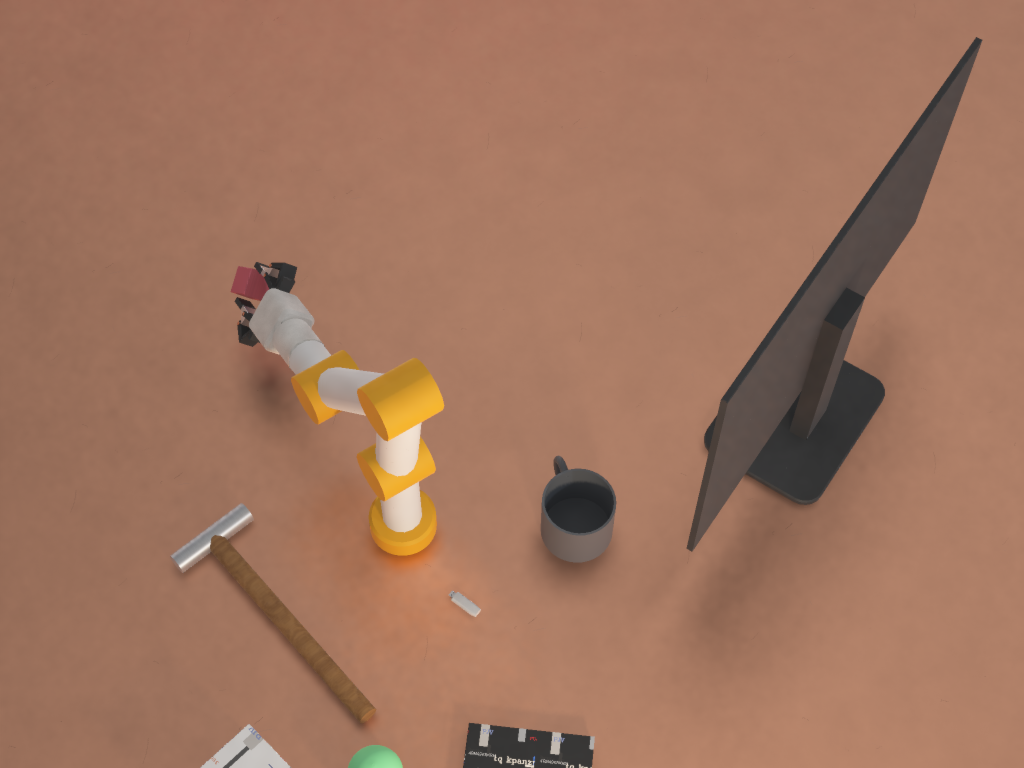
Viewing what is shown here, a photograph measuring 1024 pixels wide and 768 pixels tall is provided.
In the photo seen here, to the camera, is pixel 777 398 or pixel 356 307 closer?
pixel 777 398

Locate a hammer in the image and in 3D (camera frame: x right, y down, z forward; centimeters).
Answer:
[270,604], at (-29.4, 26.9, 201.8)

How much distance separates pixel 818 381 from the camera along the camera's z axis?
2.032 meters

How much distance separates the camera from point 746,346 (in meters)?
2.237

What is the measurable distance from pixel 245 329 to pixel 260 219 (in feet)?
0.818

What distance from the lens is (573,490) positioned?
6.884ft

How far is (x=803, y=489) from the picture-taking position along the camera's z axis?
2118 millimetres

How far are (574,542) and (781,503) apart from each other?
287mm

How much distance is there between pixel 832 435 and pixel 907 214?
0.983 ft

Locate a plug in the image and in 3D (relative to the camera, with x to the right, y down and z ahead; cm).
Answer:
[464, 603], at (-5.8, 27.0, 203.9)

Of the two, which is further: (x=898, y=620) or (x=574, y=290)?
(x=574, y=290)

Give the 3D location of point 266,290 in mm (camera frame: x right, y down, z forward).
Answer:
(-321, -122, 2167)

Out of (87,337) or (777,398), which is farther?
(87,337)

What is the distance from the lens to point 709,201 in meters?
2.359

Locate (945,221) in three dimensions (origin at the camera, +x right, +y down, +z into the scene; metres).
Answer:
(0.613, -0.230, 2.344)

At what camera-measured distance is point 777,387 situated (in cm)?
189.1

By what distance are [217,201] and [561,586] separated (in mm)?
761

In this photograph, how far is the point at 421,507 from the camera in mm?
2075

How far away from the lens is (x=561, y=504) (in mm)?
2112
